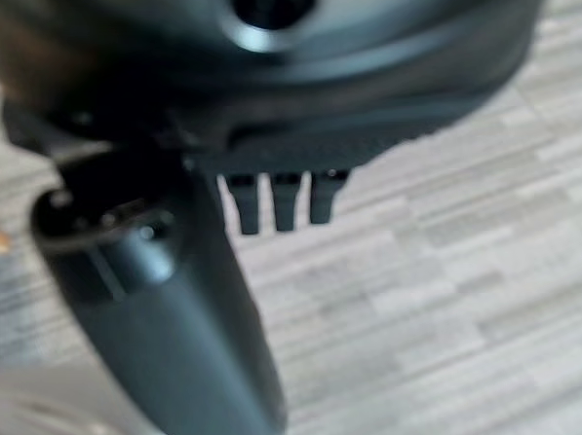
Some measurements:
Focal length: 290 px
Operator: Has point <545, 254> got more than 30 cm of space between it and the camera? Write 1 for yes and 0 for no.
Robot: 1
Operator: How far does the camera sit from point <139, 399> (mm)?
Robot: Approximately 57 mm.
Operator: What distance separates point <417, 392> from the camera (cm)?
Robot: About 52.6 cm from the camera.
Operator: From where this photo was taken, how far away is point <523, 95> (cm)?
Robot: The depth is 68.6 cm.
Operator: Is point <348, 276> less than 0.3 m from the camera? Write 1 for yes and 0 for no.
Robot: 0
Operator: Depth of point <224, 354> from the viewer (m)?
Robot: I'd say 0.062 m.
